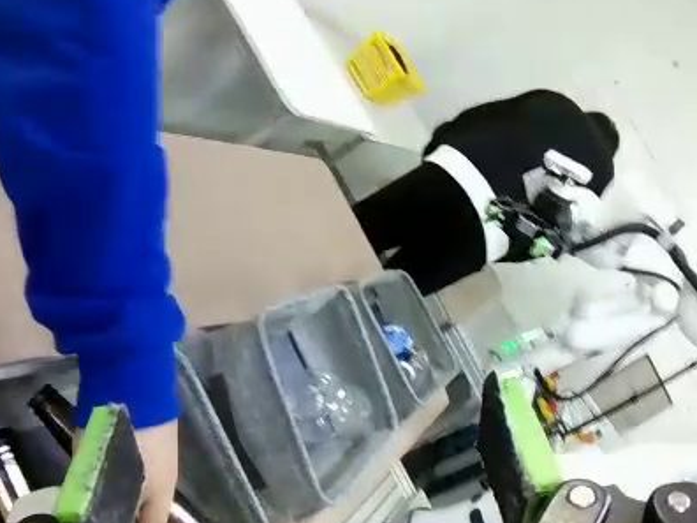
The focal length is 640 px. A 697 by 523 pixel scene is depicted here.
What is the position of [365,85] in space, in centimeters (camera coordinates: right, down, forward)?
(7.2, -67.5, 239.7)

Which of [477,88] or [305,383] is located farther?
[477,88]

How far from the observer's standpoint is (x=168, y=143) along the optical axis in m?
0.887

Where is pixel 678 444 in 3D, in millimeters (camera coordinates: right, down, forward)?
(564, 309, 956)

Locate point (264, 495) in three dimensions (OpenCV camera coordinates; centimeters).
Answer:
(-8.4, 24.7, 63.7)

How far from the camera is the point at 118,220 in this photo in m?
0.376

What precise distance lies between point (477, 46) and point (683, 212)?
1.367 metres

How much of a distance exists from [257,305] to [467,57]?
2.697 meters

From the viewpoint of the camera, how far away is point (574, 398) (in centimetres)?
228.2

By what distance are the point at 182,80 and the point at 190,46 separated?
18.8cm

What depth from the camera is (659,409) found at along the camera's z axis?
2.786 m

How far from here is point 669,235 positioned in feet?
3.255

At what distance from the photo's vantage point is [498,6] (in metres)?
3.028

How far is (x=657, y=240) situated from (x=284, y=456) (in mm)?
742

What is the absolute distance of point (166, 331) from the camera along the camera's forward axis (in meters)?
0.408

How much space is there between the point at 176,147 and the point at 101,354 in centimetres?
57.2

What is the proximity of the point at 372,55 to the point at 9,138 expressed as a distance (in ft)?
7.128

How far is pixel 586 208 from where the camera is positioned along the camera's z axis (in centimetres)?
103.1

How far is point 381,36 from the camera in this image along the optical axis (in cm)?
237.7

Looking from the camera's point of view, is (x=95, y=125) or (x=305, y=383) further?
(x=305, y=383)

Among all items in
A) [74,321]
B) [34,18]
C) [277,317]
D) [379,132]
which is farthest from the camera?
[379,132]

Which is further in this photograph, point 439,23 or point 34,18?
point 439,23

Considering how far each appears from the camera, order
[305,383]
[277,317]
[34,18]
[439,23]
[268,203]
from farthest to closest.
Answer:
[439,23] > [268,203] > [305,383] > [277,317] > [34,18]
